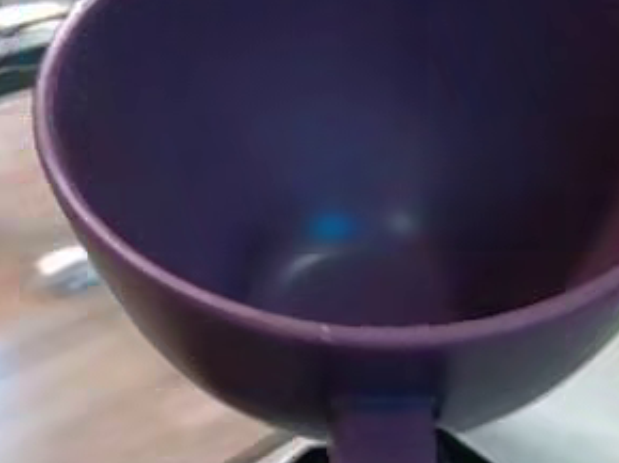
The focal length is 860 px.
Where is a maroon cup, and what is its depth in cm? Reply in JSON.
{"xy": [381, 156], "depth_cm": 16.4}
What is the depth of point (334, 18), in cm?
14.7
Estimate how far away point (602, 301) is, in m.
0.09
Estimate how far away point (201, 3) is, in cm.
13.4
